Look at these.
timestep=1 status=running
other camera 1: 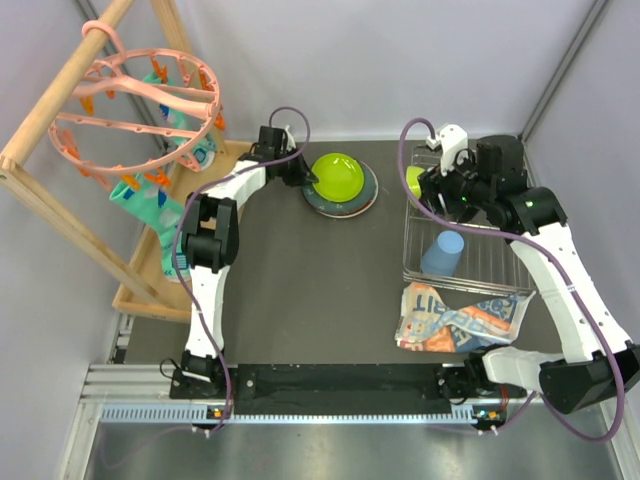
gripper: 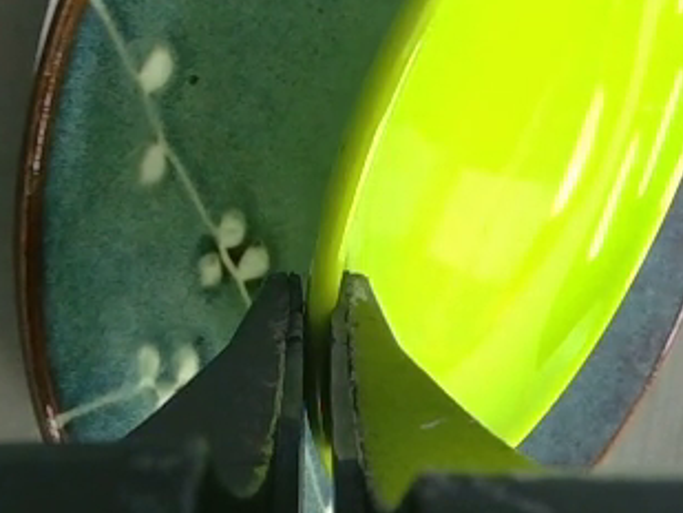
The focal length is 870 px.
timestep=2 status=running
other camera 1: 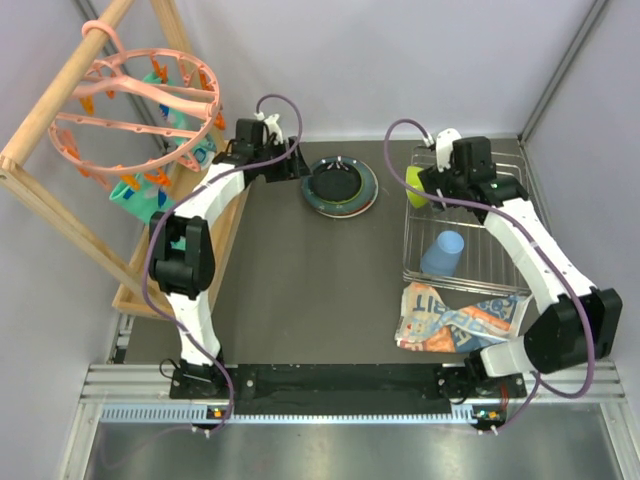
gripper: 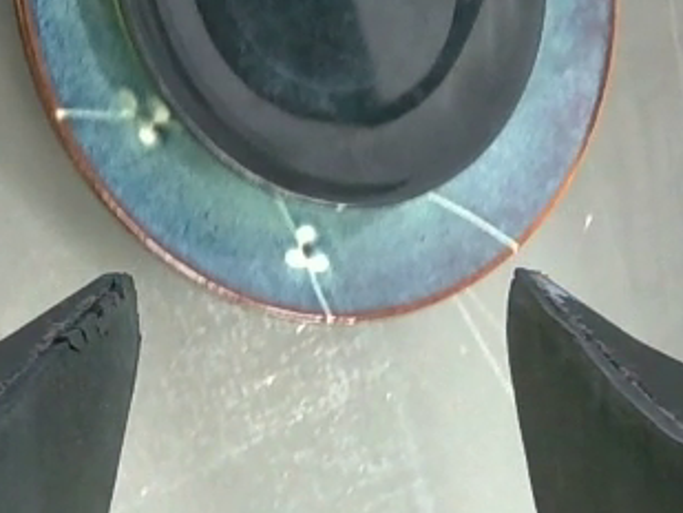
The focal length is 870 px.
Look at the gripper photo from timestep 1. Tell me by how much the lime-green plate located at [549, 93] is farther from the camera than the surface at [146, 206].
4.6 cm
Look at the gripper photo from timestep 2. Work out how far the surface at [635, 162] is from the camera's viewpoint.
38.2 cm
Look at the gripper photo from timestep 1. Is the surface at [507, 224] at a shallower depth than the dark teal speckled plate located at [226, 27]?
no
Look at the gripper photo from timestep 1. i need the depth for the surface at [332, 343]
11.3 cm
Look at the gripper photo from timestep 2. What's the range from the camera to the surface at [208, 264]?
24.6 cm
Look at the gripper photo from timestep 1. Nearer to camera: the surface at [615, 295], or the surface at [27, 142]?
the surface at [27, 142]
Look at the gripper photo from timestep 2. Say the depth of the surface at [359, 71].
26.7 cm
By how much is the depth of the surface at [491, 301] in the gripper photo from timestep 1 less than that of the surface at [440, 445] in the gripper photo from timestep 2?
13.8 cm
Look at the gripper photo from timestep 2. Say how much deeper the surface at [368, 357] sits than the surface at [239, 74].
7.7 cm
